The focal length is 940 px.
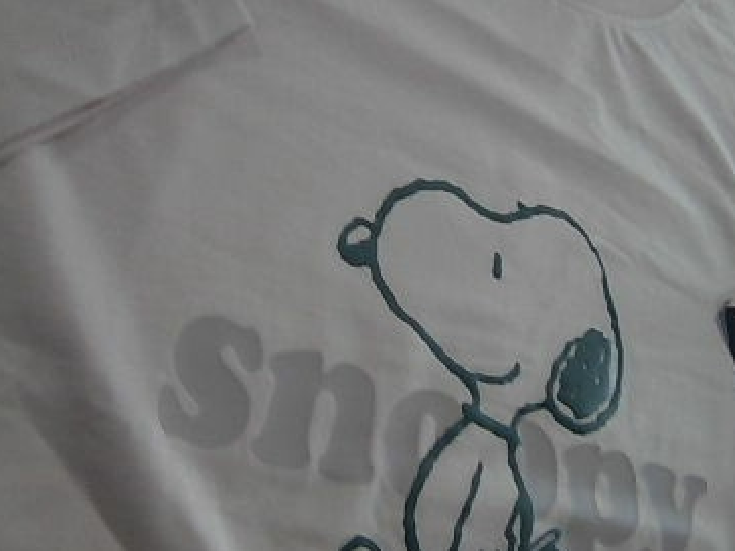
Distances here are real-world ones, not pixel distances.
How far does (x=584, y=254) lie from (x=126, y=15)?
17.5 cm

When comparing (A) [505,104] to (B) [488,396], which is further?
(A) [505,104]

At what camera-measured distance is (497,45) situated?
338mm

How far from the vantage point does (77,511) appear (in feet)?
0.745

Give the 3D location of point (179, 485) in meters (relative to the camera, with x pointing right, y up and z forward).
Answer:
(-0.047, -0.053, 0.240)

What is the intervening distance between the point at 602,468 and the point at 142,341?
0.546 feet

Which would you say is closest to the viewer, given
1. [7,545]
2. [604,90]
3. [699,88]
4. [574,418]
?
[7,545]

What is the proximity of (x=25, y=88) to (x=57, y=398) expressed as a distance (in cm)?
7.7

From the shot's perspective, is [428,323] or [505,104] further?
[505,104]

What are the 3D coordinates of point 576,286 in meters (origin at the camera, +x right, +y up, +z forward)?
(0.075, -0.004, 0.335)

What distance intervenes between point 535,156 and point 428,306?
7.8cm

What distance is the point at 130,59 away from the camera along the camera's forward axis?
0.260 m

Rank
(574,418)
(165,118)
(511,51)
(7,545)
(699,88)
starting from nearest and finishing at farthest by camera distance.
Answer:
(7,545)
(165,118)
(574,418)
(511,51)
(699,88)

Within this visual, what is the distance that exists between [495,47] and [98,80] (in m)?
0.146

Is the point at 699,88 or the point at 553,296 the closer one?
the point at 553,296

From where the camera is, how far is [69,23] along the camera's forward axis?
0.829 feet

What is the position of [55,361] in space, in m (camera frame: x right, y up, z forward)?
(-0.074, -0.021, 0.231)

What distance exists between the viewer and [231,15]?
280mm

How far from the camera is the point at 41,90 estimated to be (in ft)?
0.802

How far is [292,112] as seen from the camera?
11.21 inches

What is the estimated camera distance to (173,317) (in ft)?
0.823

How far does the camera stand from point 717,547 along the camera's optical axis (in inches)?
13.60

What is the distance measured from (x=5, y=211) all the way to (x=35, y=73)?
1.46 inches
